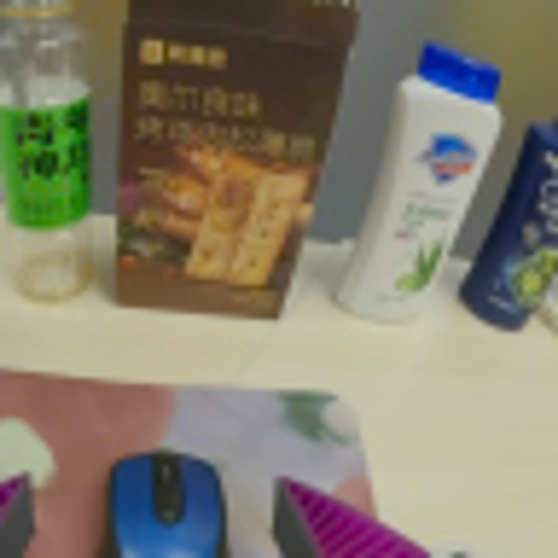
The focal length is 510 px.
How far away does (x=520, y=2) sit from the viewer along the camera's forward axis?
42.1cm

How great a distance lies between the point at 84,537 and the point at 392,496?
172 millimetres

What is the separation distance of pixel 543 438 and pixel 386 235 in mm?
197

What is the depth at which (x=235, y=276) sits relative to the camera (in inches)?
13.17

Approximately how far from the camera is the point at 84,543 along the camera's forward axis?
208mm

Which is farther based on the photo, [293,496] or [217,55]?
[217,55]

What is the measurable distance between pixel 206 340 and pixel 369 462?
134 millimetres

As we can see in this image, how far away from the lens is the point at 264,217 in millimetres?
308

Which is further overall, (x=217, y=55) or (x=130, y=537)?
(x=217, y=55)

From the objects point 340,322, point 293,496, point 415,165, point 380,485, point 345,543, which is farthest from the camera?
point 340,322

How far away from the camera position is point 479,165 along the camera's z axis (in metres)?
0.318

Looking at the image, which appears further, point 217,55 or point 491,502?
point 491,502

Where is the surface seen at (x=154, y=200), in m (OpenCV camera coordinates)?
(-0.072, -0.047, 0.292)

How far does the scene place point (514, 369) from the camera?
385 mm

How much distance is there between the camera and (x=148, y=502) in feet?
0.666

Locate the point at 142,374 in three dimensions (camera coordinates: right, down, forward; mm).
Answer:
(-82, 59, 301)

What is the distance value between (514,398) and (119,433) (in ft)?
0.959

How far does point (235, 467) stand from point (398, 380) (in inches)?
5.47

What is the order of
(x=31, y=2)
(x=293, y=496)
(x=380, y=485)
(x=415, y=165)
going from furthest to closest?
(x=415, y=165), (x=380, y=485), (x=31, y=2), (x=293, y=496)

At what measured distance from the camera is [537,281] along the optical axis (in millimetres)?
385

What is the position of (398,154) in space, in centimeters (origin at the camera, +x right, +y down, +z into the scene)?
(7.8, -7.8, 31.1)

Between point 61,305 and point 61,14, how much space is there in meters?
0.197

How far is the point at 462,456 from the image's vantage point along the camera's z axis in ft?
1.004
